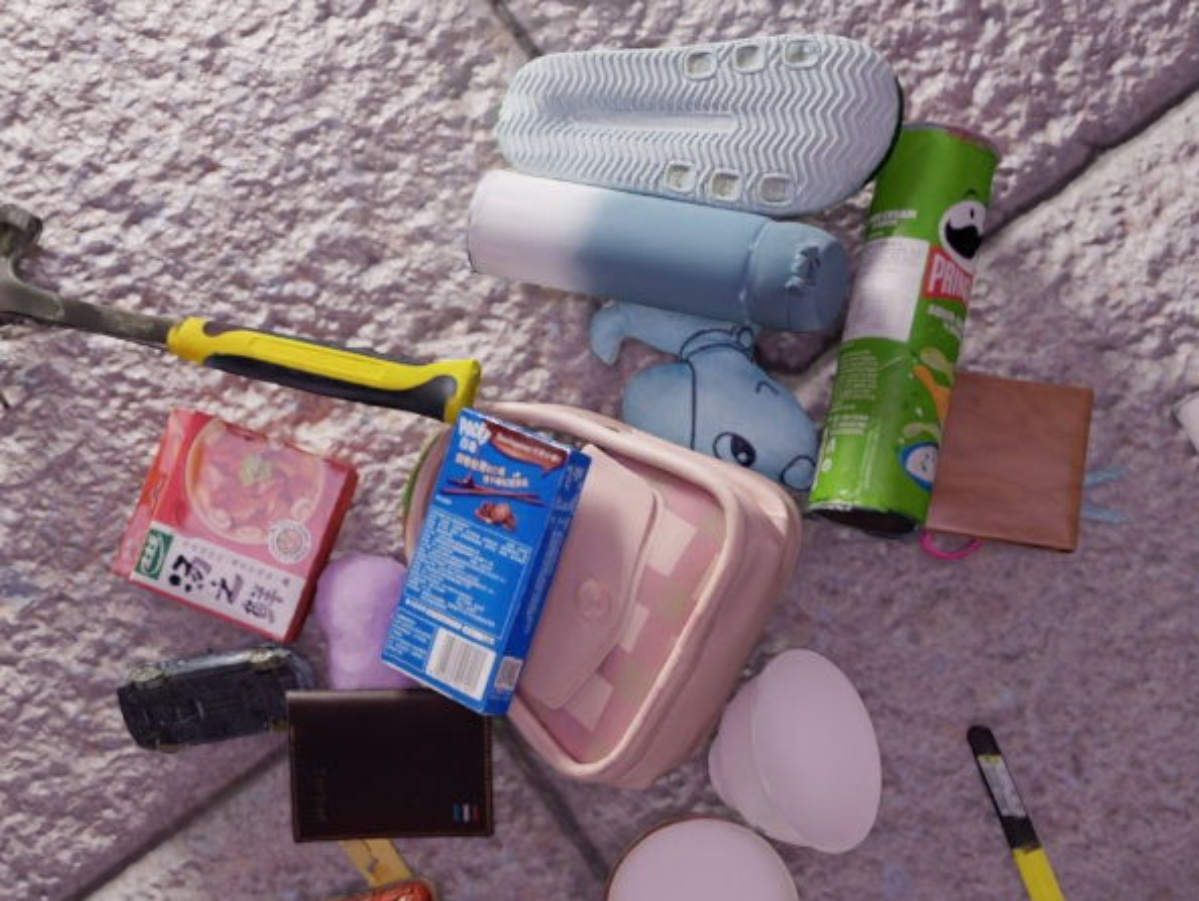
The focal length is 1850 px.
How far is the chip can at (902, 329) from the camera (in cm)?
107.0
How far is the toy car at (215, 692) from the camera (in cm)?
111.6
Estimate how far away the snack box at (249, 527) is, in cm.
112.1
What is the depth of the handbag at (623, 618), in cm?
108.0
